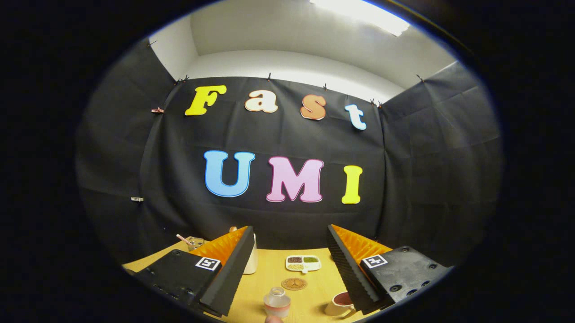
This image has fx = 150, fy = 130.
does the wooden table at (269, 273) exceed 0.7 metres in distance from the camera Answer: nope
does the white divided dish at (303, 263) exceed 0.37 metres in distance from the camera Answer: yep
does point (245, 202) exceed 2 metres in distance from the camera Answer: nope
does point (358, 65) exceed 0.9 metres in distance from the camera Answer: yep
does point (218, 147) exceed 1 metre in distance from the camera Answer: nope
